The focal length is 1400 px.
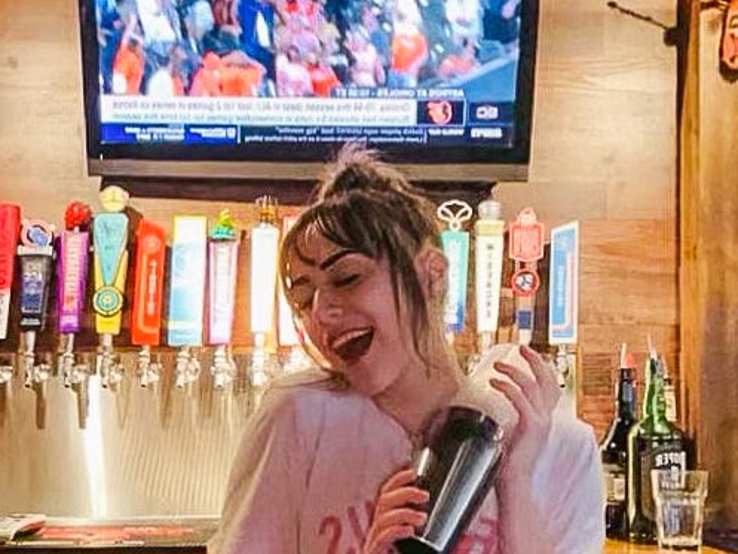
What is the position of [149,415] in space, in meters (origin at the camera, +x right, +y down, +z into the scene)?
(-0.42, 0.27, 2.70)

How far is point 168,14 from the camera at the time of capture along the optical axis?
2615 mm

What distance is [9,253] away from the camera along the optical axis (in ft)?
8.77

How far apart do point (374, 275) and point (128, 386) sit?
4.65 ft

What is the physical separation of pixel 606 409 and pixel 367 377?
1.44m

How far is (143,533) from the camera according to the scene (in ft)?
7.88

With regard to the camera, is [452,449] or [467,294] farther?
[467,294]

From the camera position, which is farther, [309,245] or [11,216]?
[11,216]

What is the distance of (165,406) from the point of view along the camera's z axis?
271 centimetres

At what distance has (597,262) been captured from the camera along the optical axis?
2792 mm

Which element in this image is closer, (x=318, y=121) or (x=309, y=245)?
(x=309, y=245)

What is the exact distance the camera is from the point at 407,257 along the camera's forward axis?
55.1 inches

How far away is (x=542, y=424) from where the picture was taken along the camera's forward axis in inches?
53.4

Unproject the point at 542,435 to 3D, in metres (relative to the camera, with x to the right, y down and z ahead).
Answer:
(0.17, 0.15, 1.36)

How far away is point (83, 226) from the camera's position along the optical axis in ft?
8.90

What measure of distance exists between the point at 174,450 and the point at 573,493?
1.43m

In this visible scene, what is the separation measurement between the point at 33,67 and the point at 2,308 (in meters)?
0.50

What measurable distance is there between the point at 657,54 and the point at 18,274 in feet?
4.40

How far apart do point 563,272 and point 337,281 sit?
1.35 meters

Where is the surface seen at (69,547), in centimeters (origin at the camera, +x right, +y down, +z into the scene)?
(-48, 43, 223)

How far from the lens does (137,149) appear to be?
105 inches
